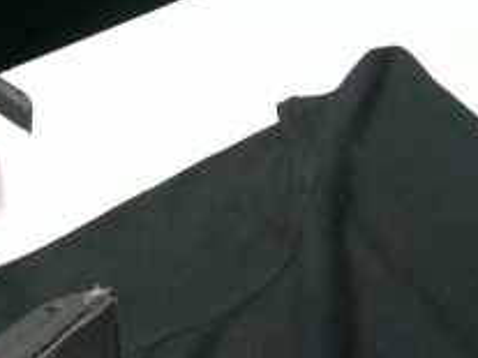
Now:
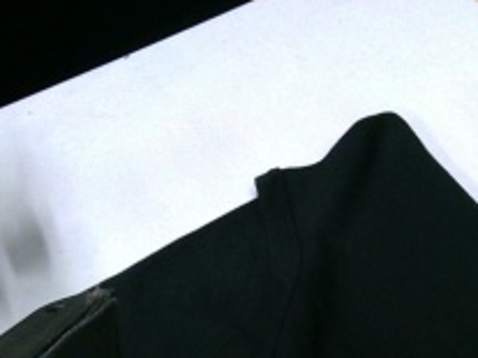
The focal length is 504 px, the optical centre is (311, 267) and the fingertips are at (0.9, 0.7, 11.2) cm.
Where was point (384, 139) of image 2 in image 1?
[392, 68]
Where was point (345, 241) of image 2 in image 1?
[359, 151]
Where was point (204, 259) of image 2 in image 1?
[232, 171]
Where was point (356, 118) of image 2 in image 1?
[367, 50]
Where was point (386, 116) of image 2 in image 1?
[393, 49]
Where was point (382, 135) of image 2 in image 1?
[390, 64]
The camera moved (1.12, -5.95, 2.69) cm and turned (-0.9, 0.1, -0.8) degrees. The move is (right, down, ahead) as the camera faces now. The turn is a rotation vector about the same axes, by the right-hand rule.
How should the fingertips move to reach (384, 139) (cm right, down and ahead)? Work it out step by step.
Same point in image 1: (392, 68)
Lens distortion: small
With the camera's turn undone = (392, 68) rotated by (0.9, -0.1, 0.8) degrees = (394, 60)
Shift in y = 60 − 139 = -79 px
Pixels from centre = 60 − 267 = -207 px
Depth = (focal length × move down − pixels from centre × move ahead) / shift = (504 × (-5.95) − (-207) × 2.69) / (-79) = (-2998.8 − (-556.83)) / (-79) = -2441.97 / (-79) = 30.9 cm
Right of the camera = (x − centre x) × depth / focal length = (384 − 311) × 30.9 / 504 = 4.5 cm
Down from the camera = (y − centre y) × depth / focal length = (139 − 267) × 30.9 / 504 = -7.8 cm
Offset = (right, down, depth) − fingertips = (4.5, -7.8, 30.9) − (0.9, 0.7, 11.2) = (3.6, -8.5, 19.7) cm
Would the fingertips close on that exact spot? no
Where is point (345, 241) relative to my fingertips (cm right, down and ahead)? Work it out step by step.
Same point in image 1: (359, 151)
Lens distortion: small
With the camera's turn undone = (359, 151) rotated by (0.9, -0.1, 0.8) degrees = (360, 143)
Shift in y = 143 − 241 = -98 px
Pixels from centre = 143 − 267 = -124 px
Depth = (focal length × move down − pixels from centre × move ahead) / shift = (504 × (-5.95) − (-124) × 2.69) / (-98) = (-2998.8 − (-333.56)) / (-98) = -2665.24 / (-98) = 27.2 cm
Right of the camera = (x − centre x) × depth / focal length = (345 − 311) × 27.2 / 504 = 1.8 cm
Down from the camera = (y − centre y) × depth / focal length = (241 − 267) × 27.2 / 504 = -1.4 cm
Offset = (right, down, depth) − fingertips = (1.8, -1.4, 27.2) − (0.9, 0.7, 11.2) = (0.9, -2.1, 16.0) cm
Would the fingertips close on that exact spot? no
